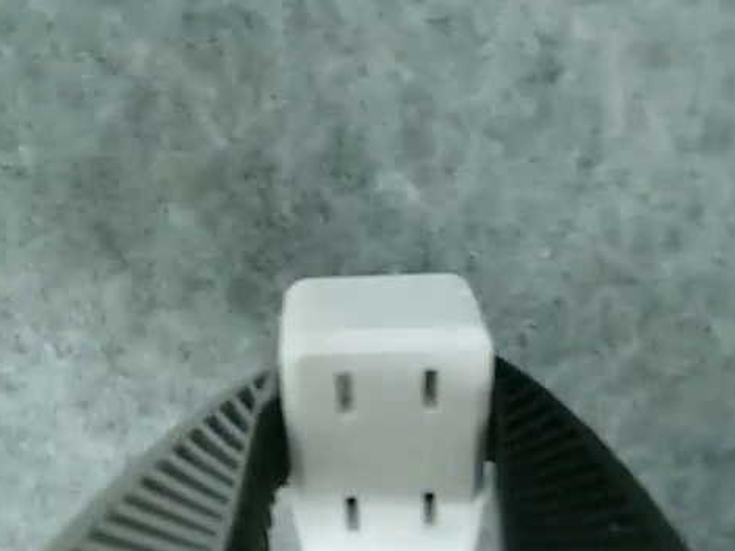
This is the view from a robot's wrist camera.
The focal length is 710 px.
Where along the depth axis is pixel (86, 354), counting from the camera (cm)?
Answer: Pixel (86, 354) sits about 15.9 centimeters away.
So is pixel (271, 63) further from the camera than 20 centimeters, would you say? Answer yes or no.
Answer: No.
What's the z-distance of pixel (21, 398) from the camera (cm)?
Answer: I'd say 16.6 centimeters.
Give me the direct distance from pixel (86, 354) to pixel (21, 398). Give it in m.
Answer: roughly 0.022 meters
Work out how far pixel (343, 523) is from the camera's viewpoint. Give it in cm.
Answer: Depth: 11.6 centimeters.
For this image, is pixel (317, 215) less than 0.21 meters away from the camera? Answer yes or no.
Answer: Yes.
